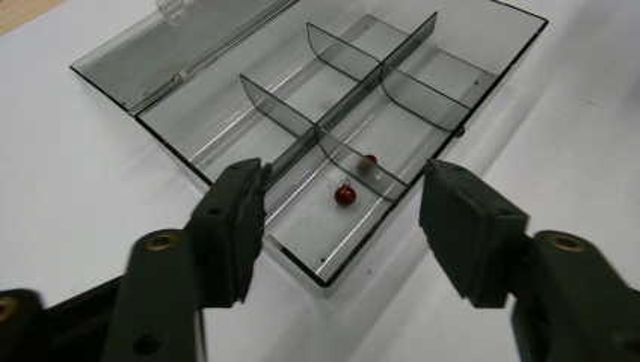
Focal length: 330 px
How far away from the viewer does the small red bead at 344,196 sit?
0.169 m
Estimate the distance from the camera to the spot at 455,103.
0.175 m
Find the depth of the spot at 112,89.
0.228 m
